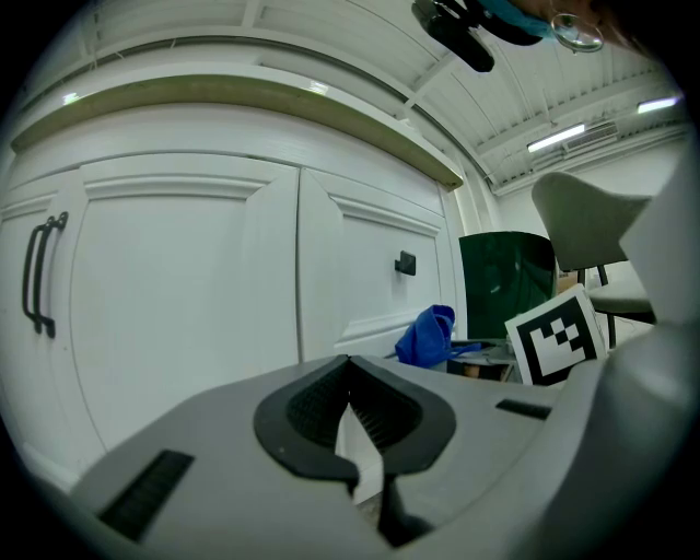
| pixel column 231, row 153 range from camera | 0.125 meters |
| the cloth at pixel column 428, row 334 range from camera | 0.162 meters |
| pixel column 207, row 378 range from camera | 0.100 meters |
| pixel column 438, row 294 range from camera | 0.262 meters |
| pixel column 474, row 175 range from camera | 2.248 meters |
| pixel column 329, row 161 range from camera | 0.181 meters |
